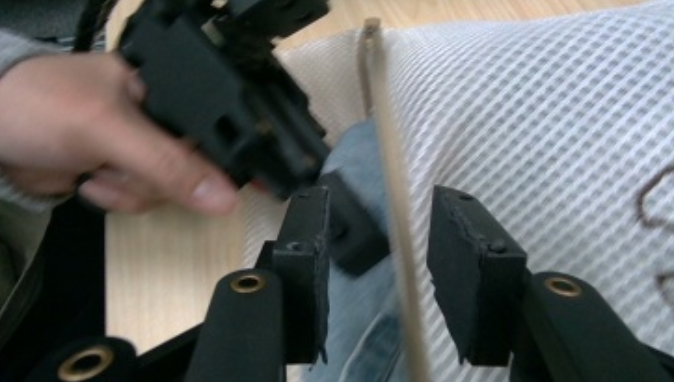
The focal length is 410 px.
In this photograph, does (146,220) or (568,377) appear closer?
(568,377)

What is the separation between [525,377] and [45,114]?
199mm

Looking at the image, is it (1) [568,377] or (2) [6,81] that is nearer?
(1) [568,377]

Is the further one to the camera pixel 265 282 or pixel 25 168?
pixel 25 168

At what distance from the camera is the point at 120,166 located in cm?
17.8

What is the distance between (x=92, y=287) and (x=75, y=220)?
5.9 centimetres

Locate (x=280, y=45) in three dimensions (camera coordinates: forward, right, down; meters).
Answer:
(0.304, -0.043, -0.109)

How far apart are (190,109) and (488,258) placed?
0.419 feet

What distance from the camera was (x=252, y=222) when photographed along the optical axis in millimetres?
238

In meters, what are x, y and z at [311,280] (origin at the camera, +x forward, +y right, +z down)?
(0.075, -0.005, 0.017)

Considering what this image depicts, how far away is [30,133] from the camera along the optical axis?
0.174m

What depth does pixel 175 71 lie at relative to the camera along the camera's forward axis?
0.153 meters

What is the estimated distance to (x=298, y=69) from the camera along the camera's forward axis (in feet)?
0.923

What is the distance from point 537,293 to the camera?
0.208 ft

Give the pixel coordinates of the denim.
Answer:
[356,336]

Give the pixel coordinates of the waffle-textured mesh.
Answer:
(542, 95)

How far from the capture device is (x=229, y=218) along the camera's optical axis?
0.242m

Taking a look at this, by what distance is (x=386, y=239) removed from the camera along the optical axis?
0.527 ft

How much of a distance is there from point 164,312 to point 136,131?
101 millimetres
